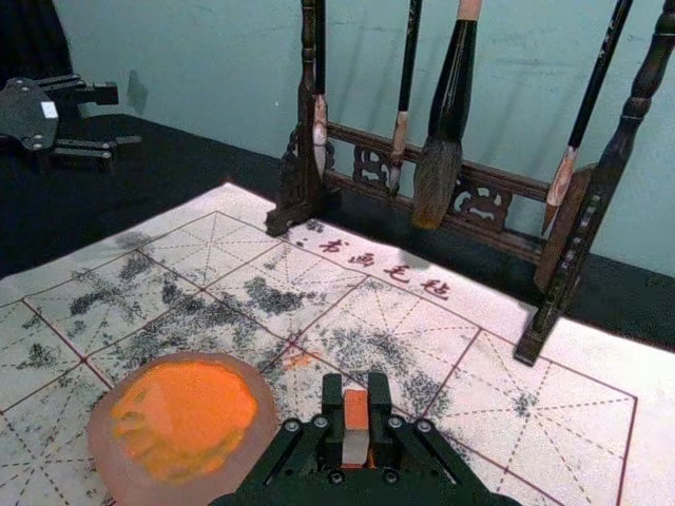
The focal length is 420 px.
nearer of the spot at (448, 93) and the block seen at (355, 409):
block seen at (355, 409)
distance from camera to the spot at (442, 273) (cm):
36.1
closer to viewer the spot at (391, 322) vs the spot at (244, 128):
spot at (391, 322)
